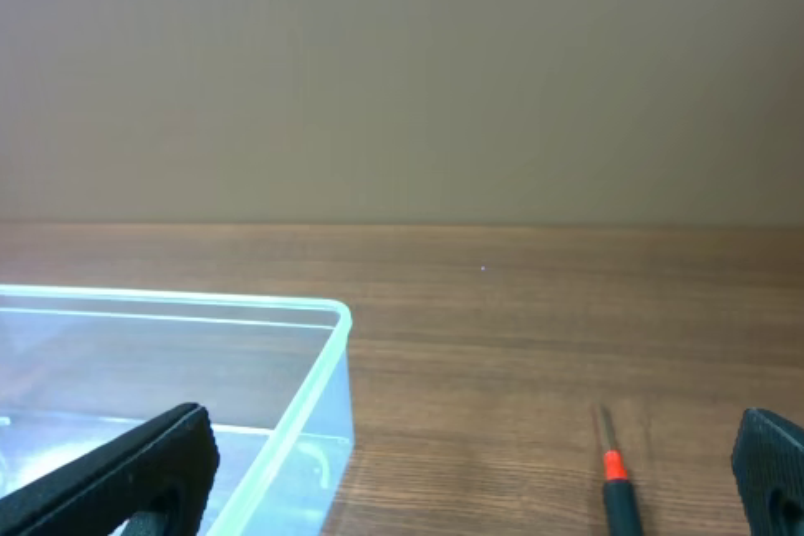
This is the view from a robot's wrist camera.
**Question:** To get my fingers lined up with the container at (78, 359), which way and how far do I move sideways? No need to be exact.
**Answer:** left by 27 centimeters

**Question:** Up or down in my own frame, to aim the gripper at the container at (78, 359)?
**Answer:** down

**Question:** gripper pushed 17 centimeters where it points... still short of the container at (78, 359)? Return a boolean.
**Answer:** true

